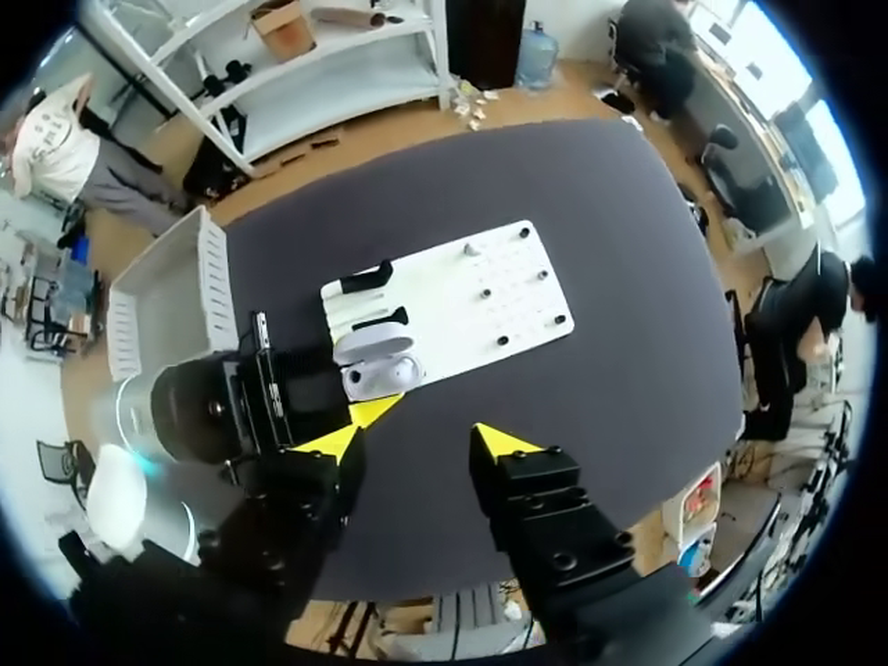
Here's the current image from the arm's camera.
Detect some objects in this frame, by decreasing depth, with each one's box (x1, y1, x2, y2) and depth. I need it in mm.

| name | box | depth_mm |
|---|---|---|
| white metal shelf | [243, 47, 438, 161] | 1168 |
| white rectangular board | [321, 221, 574, 386] | 354 |

